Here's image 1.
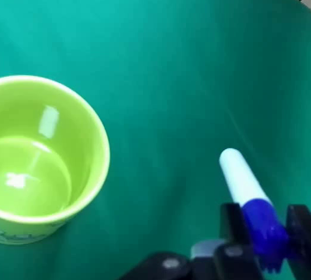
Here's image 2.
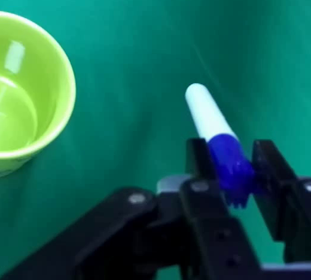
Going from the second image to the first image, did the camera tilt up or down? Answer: Up.
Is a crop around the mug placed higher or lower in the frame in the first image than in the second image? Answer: Lower.
